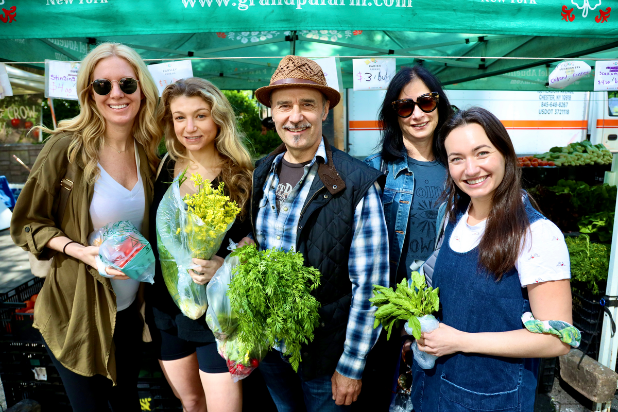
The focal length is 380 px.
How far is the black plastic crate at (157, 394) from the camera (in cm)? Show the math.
Edge pixels: (140, 399), (179, 400)
Actual size ≈ 29.6 cm
Size in pixels = √((179 − 140)² + (400 − 399)²) = 39 px
Distance = focal length × actual size / size in pixels = 380 × 29.6 / 39 = 288.4 cm
